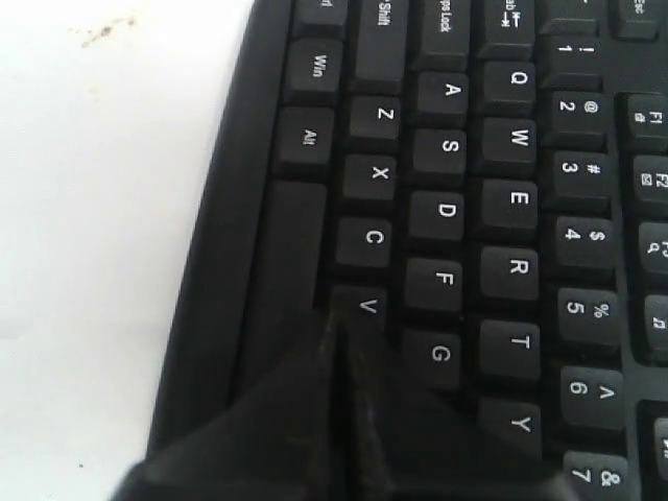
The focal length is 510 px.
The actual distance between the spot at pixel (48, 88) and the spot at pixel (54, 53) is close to 1.4 centimetres.
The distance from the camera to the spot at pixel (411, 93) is 15.3 centimetres.
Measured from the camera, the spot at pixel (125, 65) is 18.0 centimetres away.
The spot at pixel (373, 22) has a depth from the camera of 16.0 centimetres.
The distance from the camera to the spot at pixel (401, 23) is 15.9 centimetres.
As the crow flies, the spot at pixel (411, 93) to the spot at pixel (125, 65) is 10.0 centimetres.
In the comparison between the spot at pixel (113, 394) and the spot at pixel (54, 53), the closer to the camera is the spot at pixel (113, 394).
